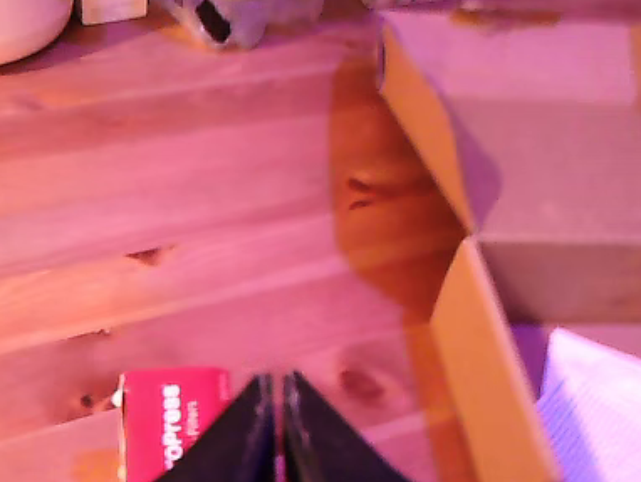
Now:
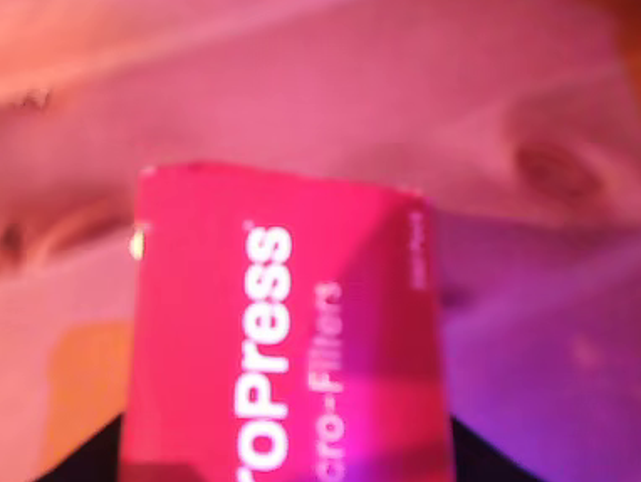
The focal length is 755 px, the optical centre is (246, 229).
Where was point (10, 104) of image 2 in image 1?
[91, 334]
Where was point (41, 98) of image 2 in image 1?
[107, 332]
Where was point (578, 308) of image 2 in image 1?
hidden
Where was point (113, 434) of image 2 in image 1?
on the gripper
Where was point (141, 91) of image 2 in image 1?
[156, 331]
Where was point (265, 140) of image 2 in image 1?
[216, 358]
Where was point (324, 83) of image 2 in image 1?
[248, 332]
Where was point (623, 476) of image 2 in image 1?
out of view
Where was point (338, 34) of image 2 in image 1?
[258, 307]
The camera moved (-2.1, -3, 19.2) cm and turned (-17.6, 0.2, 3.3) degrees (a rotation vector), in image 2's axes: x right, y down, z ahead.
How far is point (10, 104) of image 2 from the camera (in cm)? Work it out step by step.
In image 1: (91, 334)
Lens distortion: small
Without the rotation = (91, 334) rotated by (17.6, -0.2, -3.3) degrees = (87, 109)
Parallax in x = 87 - 10 = 77 px
Pixels from centre = 87 - 246 = -159 px
Depth = (focal length * move right - pixels from centre * move ahead) / parallax = (755 * (-2.1) - (-159) * 19.2) / 77 = (-1585.5 - (-3052.8)) / 77 = 1467.3 / 77 = 19.1 cm
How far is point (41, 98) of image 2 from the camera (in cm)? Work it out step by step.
In image 1: (107, 332)
Lens distortion: small
Without the rotation = (107, 332) rotated by (17.6, -0.2, -3.3) degrees = (103, 106)
Parallax in x = 103 - 41 = 62 px
Pixels from centre = 103 - 246 = -143 px
Depth = (focal length * move right - pixels from centre * move ahead) / parallax = (755 * (-2.1) - (-143) * 19.2) / 62 = (-1585.5 - (-2745.6)) / 62 = 1160.1 / 62 = 18.7 cm
